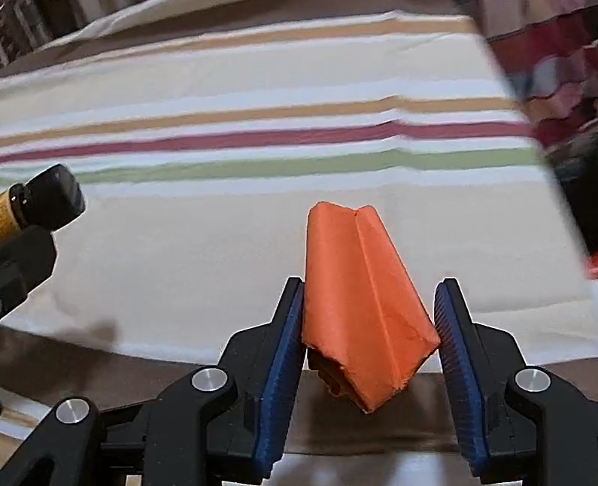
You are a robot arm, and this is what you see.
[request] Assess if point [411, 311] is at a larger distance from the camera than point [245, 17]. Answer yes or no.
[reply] no
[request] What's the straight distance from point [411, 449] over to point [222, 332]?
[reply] My estimate is 3.0 in.
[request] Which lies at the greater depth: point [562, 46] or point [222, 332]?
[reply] Point [562, 46] is deeper.
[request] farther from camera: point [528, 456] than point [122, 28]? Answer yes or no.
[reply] no
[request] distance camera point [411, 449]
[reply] 4.9 in.
